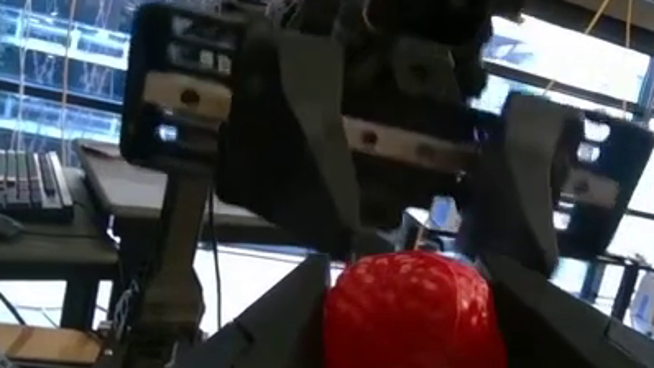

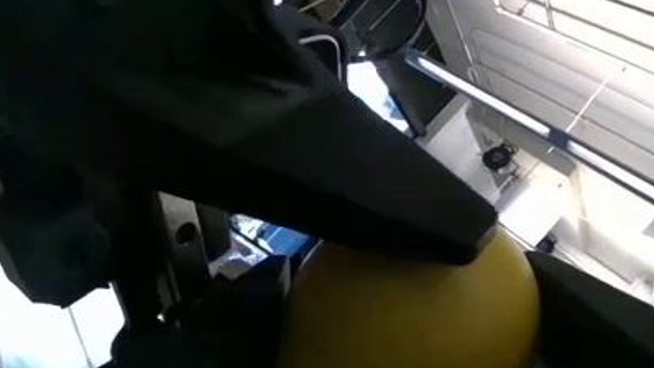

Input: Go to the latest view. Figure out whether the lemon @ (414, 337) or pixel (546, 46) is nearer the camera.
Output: the lemon @ (414, 337)
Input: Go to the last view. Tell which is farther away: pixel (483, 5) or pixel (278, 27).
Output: pixel (483, 5)
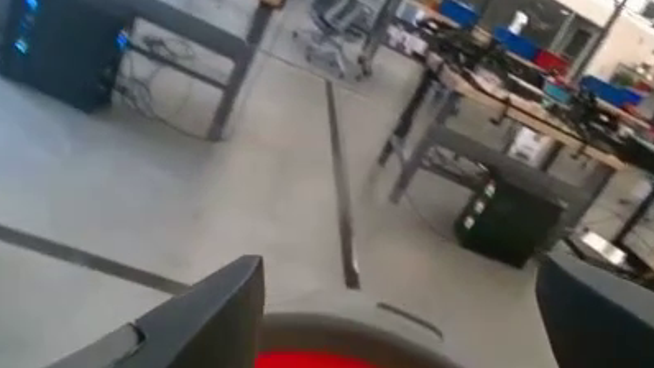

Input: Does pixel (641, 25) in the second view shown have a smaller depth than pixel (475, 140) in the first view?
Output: nope
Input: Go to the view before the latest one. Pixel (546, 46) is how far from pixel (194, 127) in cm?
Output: 410.1 cm
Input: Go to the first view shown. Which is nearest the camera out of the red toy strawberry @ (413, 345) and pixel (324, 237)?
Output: the red toy strawberry @ (413, 345)
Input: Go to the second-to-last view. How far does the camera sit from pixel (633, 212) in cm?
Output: 401.3 cm
